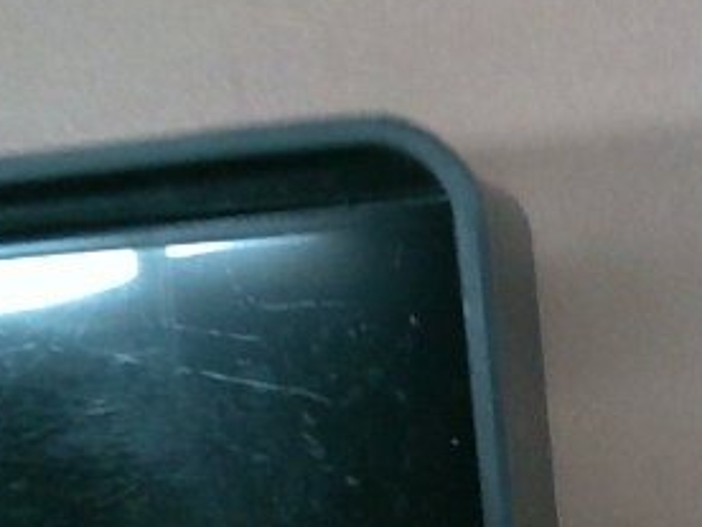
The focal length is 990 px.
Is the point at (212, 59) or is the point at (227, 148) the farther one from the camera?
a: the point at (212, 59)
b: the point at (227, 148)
a
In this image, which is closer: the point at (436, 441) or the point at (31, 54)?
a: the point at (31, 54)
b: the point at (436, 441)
b
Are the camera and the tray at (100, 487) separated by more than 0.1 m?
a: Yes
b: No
a
